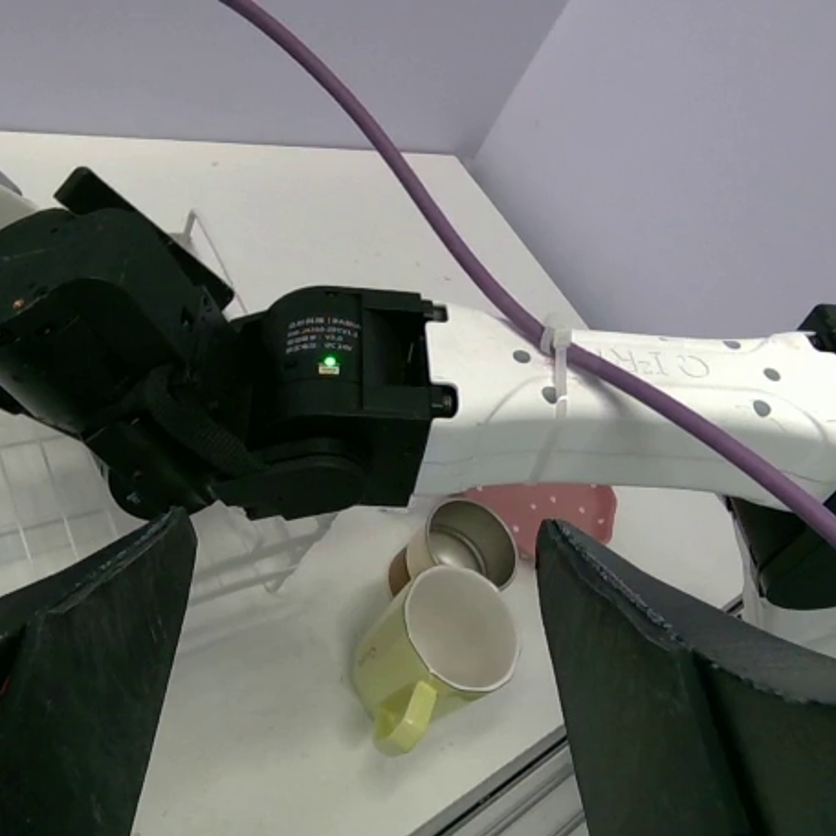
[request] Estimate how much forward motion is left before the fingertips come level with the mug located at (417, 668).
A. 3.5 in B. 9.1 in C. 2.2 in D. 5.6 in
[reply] A
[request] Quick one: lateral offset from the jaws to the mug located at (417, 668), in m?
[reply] Right: 0.020 m
